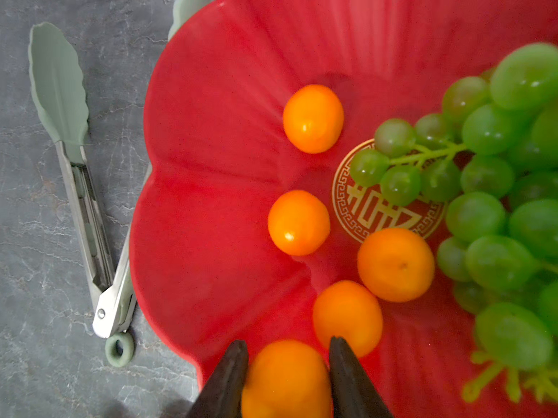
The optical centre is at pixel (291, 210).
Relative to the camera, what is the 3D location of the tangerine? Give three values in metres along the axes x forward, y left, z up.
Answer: (0.072, 0.000, -0.049)
